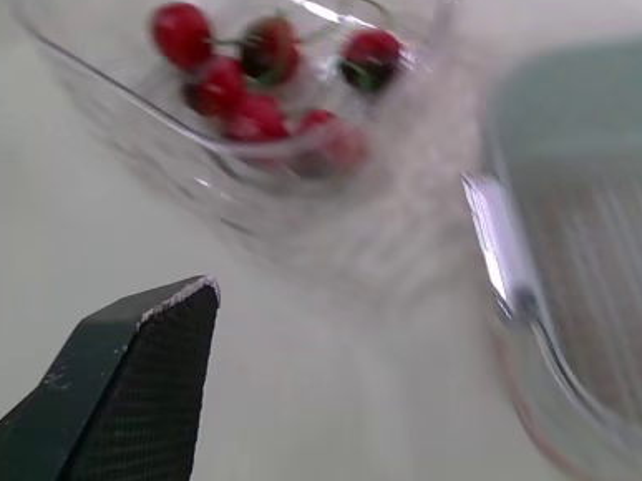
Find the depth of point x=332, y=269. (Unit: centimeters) About 27.0 centimeters
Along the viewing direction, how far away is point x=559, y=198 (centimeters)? About 26.9 centimeters
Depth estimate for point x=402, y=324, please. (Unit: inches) About 9.9 inches
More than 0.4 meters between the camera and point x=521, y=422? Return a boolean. False
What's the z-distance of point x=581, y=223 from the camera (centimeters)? About 26.3 centimeters
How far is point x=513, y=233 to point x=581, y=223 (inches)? About 3.6 inches
